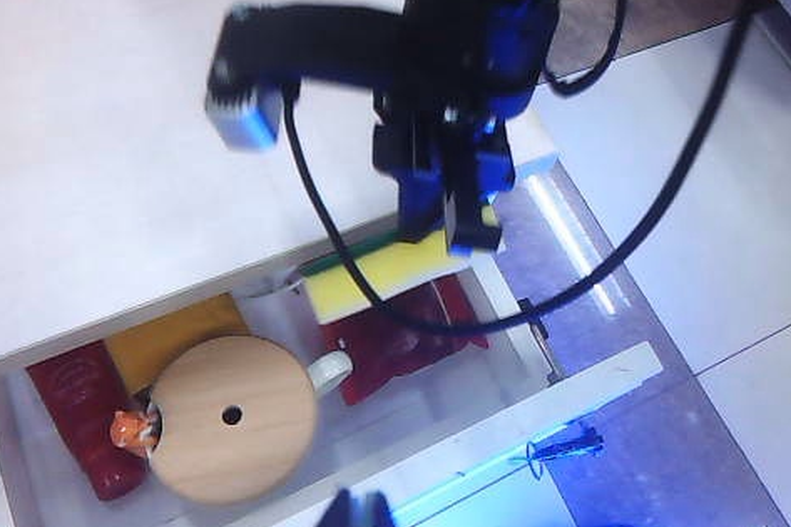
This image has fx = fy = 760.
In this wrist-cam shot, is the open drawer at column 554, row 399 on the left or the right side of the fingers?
right
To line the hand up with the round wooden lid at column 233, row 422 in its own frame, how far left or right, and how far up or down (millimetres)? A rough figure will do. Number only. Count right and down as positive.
(-118, 273)
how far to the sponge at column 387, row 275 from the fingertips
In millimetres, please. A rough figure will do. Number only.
293
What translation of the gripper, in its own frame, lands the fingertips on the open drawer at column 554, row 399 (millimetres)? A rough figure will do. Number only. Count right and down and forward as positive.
(81, 264, 289)
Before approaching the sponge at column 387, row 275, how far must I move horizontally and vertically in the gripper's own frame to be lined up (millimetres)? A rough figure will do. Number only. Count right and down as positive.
(-17, 145)
